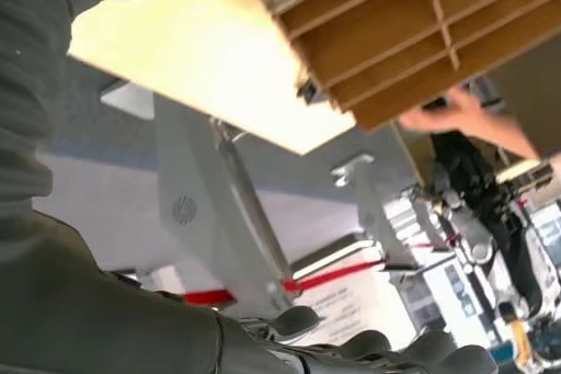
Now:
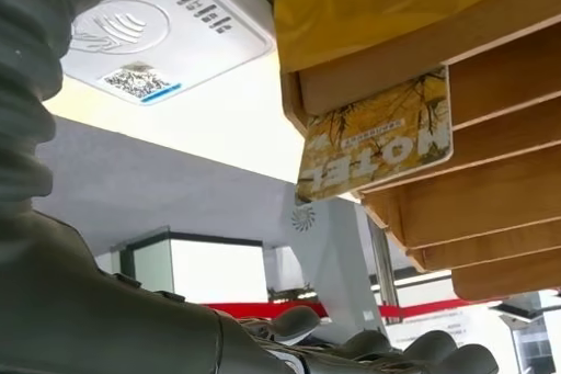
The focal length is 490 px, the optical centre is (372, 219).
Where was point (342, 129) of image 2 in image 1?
out of view
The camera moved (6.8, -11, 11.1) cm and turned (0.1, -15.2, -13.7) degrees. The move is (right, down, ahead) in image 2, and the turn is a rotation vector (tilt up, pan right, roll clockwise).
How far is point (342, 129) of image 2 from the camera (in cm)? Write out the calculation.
In image 1: out of view, so can't triangulate
Depth: about 17.1 cm
